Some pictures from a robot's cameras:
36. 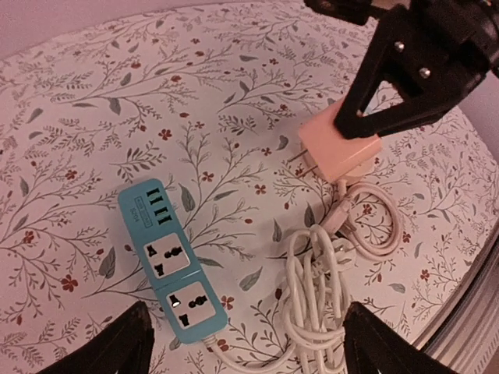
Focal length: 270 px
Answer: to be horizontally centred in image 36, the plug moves left.
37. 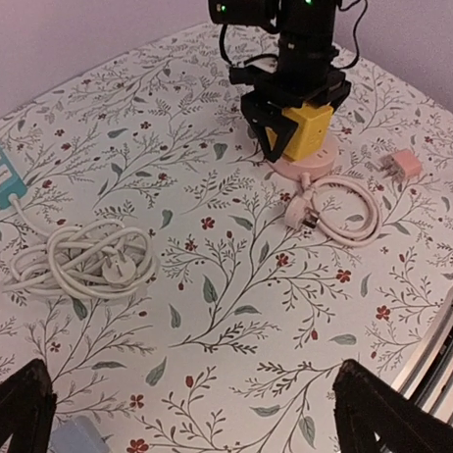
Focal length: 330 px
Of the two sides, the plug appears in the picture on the left.
